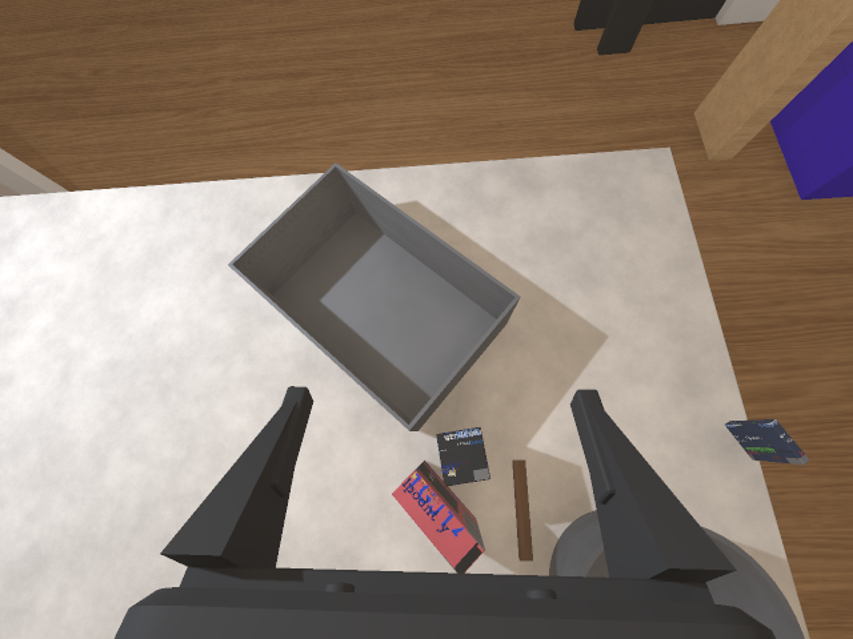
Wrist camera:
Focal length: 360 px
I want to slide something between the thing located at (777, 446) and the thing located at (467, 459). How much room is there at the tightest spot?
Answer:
0.26 meters.
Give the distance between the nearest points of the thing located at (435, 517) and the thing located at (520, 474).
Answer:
0.04 meters.
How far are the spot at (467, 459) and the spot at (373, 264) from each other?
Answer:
0.27 meters.
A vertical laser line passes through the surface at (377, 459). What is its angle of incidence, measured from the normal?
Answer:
0°.
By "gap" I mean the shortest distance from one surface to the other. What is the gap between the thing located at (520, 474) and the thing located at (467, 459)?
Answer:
0.03 meters.
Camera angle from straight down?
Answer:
17°.
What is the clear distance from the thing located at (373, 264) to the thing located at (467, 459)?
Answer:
0.02 meters.
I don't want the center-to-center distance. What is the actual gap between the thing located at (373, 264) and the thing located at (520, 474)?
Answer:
0.10 meters.
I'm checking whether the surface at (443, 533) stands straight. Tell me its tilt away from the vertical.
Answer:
90°.
